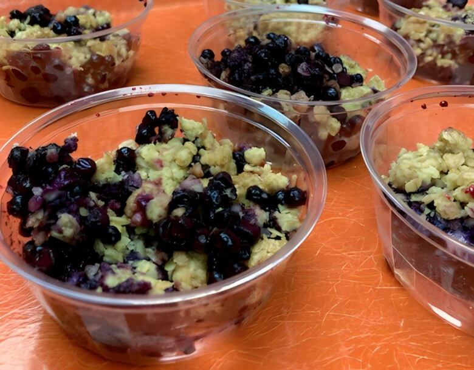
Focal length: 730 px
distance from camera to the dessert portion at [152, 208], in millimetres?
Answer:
250 millimetres.
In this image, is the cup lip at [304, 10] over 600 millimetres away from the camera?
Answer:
No.
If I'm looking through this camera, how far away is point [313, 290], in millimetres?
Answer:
275 millimetres.
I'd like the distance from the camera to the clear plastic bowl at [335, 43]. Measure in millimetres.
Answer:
385 millimetres.
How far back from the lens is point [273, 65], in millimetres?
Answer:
333 millimetres.
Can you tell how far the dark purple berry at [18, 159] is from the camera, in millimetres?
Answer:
256 millimetres.
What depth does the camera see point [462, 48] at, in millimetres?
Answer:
387 millimetres.
